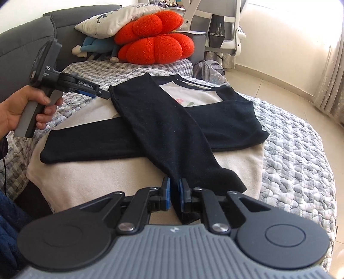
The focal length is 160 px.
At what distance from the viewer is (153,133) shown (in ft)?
0.81

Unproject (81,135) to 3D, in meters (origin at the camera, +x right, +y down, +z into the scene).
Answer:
(-0.160, -0.013, 0.245)

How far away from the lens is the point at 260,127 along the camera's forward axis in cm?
25.8

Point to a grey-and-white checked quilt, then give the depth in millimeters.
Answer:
(301, 163), 227 millimeters

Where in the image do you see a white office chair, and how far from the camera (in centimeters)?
(223, 23), 84.1 centimeters

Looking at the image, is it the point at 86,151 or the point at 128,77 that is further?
the point at 128,77

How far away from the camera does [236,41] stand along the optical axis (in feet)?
3.19

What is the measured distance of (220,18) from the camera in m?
0.81

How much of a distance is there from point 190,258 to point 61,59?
978 mm

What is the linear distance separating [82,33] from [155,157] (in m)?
0.93

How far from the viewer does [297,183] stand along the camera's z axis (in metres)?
0.20

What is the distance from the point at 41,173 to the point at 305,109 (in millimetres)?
2114

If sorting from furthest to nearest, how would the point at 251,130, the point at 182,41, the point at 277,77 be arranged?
the point at 277,77
the point at 182,41
the point at 251,130

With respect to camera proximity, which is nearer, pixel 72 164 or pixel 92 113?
pixel 72 164

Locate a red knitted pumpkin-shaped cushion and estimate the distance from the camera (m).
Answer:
(155, 45), 0.558 m

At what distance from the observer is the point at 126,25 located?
56.4 cm

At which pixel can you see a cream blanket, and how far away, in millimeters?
(103, 174), 195 millimeters

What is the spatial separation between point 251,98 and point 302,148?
0.20 metres

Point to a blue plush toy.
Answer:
[94,46]

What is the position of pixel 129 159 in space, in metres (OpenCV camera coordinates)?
(-0.062, 0.024, 0.218)

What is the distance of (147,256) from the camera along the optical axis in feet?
0.13

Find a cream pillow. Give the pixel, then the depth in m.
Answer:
(116, 19), 0.531 m

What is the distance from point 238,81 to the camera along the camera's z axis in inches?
64.97
